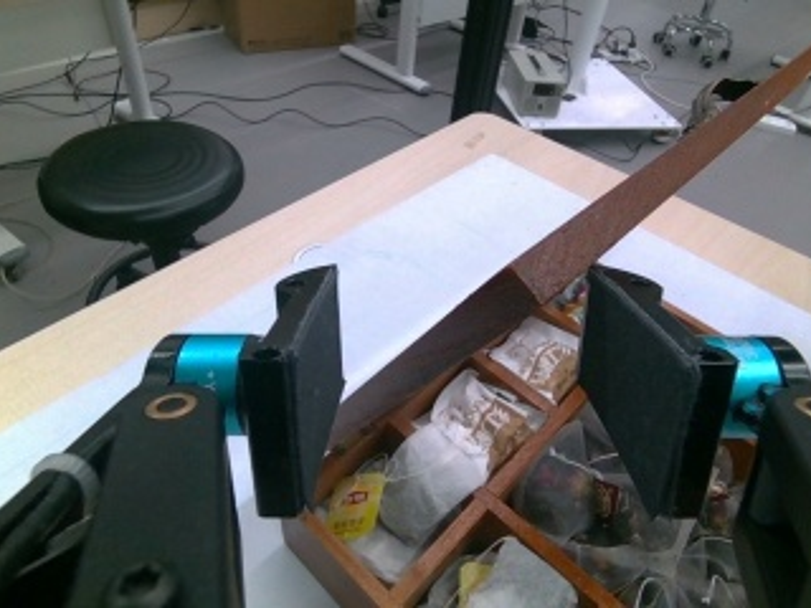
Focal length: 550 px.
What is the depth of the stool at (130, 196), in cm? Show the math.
Real span ≈ 28.5 cm
Endpoints: (70, 226), (232, 147)
Apparent span = √((232 - 70)² + (226 - 147)²) = 180 px
Depth = focal length · real span / apparent span = 550 · 28.5 / 180 = 87.1 cm
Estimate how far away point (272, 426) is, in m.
0.079
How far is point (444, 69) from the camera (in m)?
2.365
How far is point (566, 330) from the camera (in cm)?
33.2
